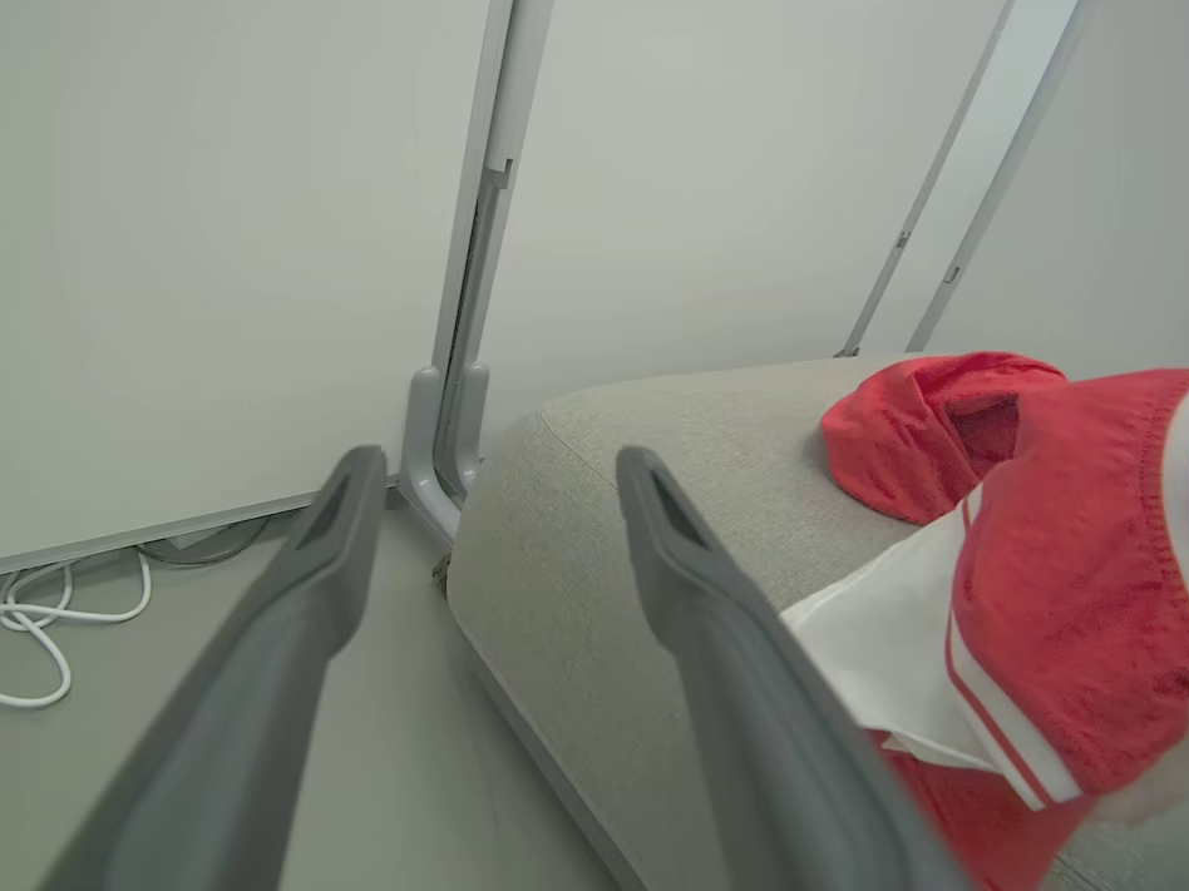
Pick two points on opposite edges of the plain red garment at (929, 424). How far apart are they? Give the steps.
Actual span ≈ 13.2 cm
Edges: (851, 494), (1008, 354)
Span in pixels = sqrt((1008 - 851)^2 + (494 - 354)^2) = 210 px
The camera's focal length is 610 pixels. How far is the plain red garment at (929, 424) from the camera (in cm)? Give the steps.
Distance = focal length * actual span / span in pixels = 610 * 13.2 / 210 = 38.3 cm
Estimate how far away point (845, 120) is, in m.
1.025
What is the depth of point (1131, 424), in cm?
19.5
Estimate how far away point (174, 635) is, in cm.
64.4
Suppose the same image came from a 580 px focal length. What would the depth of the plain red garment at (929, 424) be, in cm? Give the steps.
Distance = focal length * actual span / span in pixels = 580 * 13.2 / 210 = 36.5 cm
